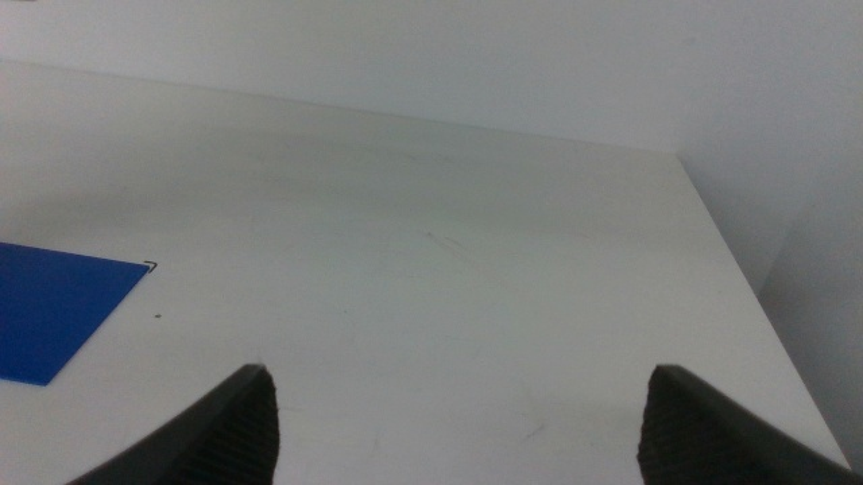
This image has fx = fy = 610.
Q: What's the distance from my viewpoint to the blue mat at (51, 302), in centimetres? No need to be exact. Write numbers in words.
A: Thirty-five centimetres.
